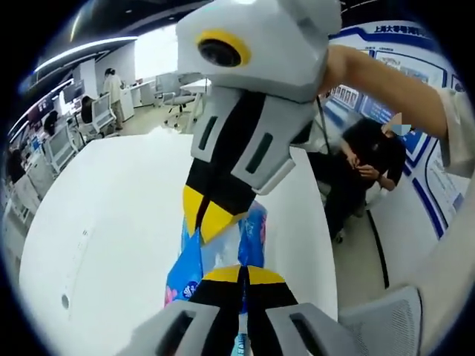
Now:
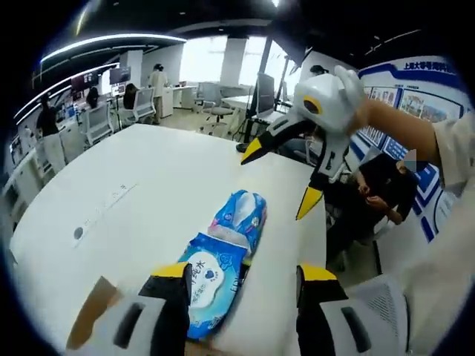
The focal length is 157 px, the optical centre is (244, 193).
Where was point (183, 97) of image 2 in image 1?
[142, 94]
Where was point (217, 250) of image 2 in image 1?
hidden
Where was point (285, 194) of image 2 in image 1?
[271, 195]
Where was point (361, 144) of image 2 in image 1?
[337, 109]
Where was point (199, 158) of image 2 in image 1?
[159, 169]
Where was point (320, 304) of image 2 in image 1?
on the gripper
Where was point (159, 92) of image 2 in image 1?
[116, 96]
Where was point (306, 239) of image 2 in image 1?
[309, 251]
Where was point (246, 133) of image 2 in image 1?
hidden
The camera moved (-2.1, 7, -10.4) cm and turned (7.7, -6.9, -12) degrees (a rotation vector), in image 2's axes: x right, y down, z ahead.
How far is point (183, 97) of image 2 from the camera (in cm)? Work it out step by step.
Match in image 1: (142, 94)
Lens distortion: too large to triangulate
Estimated depth ≈ 352.2 cm
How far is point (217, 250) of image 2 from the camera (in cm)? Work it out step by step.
Match in image 1: hidden, so can't triangulate
Estimated depth ≈ 25.8 cm
